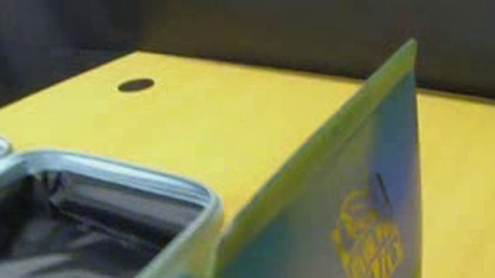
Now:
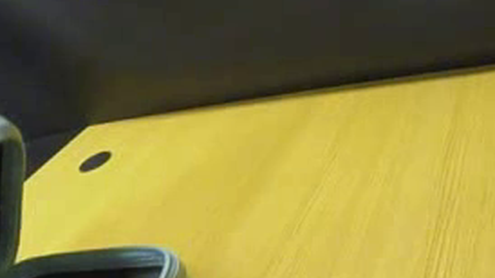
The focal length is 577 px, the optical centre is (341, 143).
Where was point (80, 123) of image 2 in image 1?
[132, 46]
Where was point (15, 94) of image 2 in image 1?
[78, 0]
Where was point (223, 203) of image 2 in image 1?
[256, 163]
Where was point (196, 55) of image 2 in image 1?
[275, 15]
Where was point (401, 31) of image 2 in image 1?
[487, 49]
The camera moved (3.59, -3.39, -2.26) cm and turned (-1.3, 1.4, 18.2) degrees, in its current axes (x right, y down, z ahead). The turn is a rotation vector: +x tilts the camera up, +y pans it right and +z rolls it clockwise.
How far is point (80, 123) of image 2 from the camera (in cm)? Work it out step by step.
Same point in image 1: (132, 46)
Lens distortion: too large to triangulate
Depth by eye: about 91.1 cm
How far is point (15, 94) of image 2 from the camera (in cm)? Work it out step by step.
Same point in image 1: (78, 0)
Lens distortion: too large to triangulate
Depth by eye: about 89.9 cm
